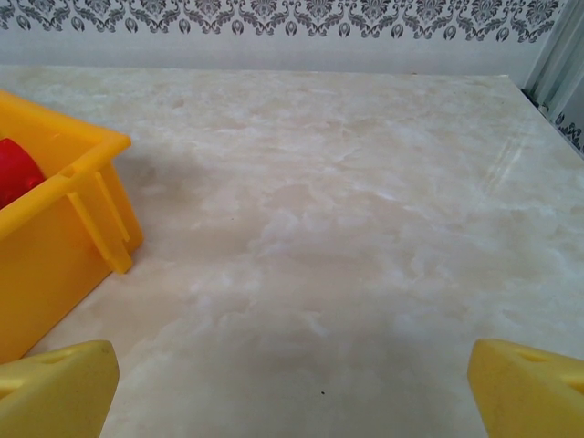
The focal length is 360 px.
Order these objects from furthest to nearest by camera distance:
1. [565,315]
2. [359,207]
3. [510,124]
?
[510,124] > [359,207] > [565,315]

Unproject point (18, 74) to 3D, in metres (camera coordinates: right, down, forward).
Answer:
(-0.306, -0.166, 0.397)

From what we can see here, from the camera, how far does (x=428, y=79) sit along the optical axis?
16.11 inches

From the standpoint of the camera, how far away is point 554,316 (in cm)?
20.4

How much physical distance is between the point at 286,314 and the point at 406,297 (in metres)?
0.072

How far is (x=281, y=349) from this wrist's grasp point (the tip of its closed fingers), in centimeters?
9.9

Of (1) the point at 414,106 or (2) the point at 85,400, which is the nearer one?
(2) the point at 85,400

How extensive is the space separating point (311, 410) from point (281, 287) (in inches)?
2.72

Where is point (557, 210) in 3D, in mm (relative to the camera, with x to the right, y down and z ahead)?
(198, -9, 265)

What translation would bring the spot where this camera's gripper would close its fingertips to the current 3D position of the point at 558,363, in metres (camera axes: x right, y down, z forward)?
(0.056, -0.006, -0.018)

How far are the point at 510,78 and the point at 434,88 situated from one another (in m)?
0.116

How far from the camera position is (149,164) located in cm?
29.1

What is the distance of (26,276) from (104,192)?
0.167 feet

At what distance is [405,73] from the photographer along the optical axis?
1.417 feet

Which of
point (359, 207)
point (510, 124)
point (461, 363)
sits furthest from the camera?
point (510, 124)

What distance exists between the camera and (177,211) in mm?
256

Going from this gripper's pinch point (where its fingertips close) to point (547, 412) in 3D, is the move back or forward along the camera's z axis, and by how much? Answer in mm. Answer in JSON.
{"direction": "back", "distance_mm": 26}

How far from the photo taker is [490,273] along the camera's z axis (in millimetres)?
223

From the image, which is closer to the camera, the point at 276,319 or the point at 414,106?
the point at 276,319

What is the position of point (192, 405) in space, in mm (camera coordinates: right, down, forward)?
(-47, 86, 167)

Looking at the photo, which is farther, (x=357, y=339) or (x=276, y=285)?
(x=276, y=285)

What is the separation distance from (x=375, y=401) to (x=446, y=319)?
0.211ft

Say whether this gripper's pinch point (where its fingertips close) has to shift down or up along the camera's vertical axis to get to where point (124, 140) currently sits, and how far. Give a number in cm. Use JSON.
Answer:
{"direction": "up", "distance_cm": 7.7}

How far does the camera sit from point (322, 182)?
0.918ft

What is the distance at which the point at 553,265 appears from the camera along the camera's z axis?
228 mm

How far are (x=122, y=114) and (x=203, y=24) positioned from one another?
14.2 cm

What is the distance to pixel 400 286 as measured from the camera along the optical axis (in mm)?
216
